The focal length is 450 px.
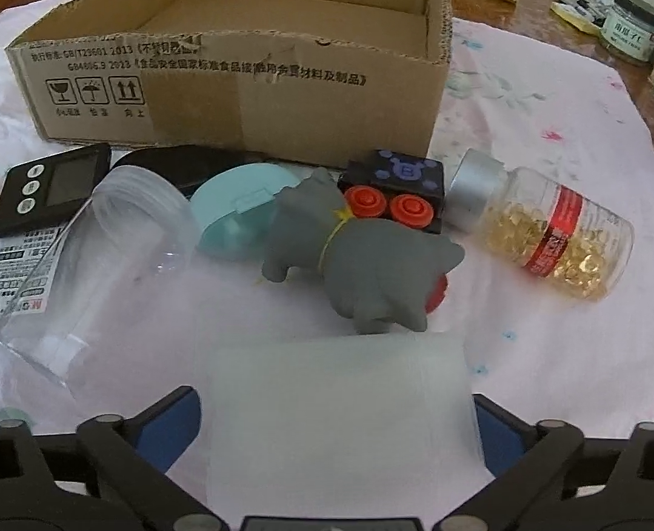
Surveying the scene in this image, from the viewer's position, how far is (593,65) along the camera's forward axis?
15.12 inches

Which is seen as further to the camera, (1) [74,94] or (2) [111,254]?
(1) [74,94]

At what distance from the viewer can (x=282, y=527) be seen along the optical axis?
0.054 meters

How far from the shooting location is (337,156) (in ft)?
0.766

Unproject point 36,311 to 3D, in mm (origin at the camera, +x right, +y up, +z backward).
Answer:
(-134, -19, -176)

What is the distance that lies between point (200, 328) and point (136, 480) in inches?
4.87

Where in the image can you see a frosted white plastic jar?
(341,415)

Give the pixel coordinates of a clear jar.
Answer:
[93, 263]

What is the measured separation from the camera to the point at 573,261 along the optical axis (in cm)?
18.8

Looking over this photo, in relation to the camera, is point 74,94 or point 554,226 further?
point 74,94

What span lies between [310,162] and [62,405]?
0.173 metres

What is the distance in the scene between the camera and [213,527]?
54 millimetres

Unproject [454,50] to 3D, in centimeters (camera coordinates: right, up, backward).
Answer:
(11.1, 19.0, -35.4)

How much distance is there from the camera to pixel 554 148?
0.282m

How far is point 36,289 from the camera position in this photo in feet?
0.593

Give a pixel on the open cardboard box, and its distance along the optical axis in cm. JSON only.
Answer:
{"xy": [250, 100], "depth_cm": 21.3}

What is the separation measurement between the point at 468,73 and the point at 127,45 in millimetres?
257

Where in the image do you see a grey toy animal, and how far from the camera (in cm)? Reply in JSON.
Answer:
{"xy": [371, 263], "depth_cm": 16.5}

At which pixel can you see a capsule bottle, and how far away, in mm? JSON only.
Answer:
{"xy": [553, 233], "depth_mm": 185}

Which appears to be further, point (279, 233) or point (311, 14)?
point (311, 14)

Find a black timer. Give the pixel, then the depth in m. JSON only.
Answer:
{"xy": [53, 194], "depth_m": 0.202}

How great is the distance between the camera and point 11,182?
8.17 inches

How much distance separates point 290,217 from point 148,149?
4.53 inches
